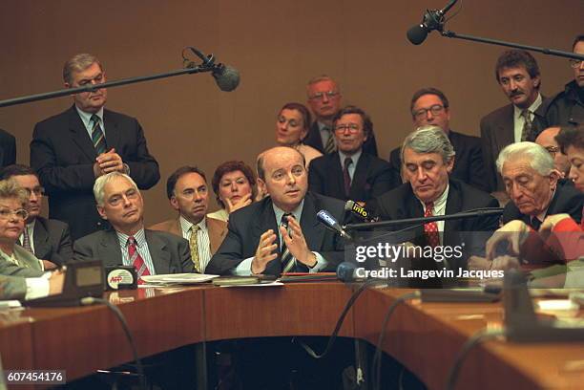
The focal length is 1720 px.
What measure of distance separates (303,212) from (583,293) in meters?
3.03

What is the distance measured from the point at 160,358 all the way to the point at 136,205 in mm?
1070

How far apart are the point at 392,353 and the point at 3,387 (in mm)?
1493

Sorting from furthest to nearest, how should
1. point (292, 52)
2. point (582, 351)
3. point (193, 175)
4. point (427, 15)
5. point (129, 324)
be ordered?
point (292, 52) > point (193, 175) > point (427, 15) > point (129, 324) > point (582, 351)

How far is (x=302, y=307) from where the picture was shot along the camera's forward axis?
633cm

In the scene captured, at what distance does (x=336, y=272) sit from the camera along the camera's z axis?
6.74m

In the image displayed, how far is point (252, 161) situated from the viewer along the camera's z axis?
1239cm

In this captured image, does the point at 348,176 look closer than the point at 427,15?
No

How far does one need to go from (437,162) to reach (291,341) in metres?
0.98

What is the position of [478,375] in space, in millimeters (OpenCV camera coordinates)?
(374, 361, 3446)

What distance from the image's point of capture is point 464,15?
39.9 ft

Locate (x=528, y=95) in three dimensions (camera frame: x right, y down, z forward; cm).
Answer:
(124, -52, 902)

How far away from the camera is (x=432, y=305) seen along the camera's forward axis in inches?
183

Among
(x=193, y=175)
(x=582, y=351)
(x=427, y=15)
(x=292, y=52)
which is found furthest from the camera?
(x=292, y=52)

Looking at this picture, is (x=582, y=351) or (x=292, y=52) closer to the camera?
(x=582, y=351)

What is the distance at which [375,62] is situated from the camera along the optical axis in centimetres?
1234

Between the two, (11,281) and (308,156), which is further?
(308,156)

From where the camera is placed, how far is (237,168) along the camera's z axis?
9746mm

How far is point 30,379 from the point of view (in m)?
4.42

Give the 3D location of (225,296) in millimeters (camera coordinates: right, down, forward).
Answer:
(-246, 377, 6374)

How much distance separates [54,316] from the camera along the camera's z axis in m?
4.65

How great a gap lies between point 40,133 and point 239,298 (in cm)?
299

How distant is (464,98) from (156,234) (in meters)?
4.77
